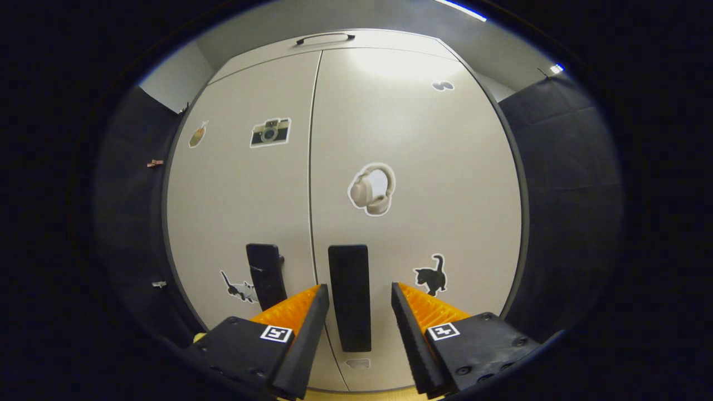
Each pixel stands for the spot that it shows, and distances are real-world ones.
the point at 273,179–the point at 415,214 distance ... 0.147 metres.
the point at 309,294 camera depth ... 0.125 metres.
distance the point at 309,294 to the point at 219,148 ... 0.228 metres.
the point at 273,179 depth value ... 0.167 metres.
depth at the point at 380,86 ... 0.176 metres.
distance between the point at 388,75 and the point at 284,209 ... 0.234 metres.
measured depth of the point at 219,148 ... 0.174 metres.
